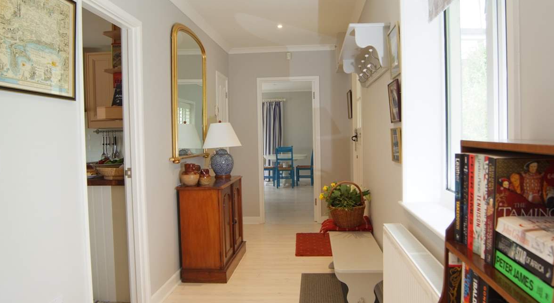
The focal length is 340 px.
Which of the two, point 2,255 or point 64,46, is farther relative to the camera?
point 64,46

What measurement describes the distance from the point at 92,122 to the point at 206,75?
127 cm

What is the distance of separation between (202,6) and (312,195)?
4781mm

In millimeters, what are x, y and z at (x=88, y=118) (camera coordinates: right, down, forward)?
(-1860, -320, 3352)

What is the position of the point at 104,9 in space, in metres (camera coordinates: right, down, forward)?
(-1.01, -0.83, 2.00)

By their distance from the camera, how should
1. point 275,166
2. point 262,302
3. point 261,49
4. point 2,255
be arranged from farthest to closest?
point 275,166, point 261,49, point 262,302, point 2,255

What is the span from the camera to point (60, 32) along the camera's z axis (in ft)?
5.38

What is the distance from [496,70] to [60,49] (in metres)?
1.86

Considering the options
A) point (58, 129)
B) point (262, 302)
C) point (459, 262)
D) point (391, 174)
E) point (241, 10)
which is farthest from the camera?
point (241, 10)

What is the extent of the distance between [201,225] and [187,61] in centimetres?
154

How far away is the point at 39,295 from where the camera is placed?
5.00 feet

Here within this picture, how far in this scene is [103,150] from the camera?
367 centimetres

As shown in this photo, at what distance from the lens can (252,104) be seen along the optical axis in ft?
16.5

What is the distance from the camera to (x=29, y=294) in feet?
4.83

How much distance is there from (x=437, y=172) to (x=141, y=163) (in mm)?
1908

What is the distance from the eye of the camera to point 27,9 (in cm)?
145

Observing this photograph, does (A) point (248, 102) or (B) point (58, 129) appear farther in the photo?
(A) point (248, 102)

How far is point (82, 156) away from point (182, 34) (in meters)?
1.74

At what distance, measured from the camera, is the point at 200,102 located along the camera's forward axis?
142 inches

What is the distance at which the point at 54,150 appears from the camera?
1.62 m

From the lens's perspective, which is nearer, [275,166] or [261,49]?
[261,49]

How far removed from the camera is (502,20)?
1110mm

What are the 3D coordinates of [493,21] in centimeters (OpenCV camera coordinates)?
(73, -44, 115)
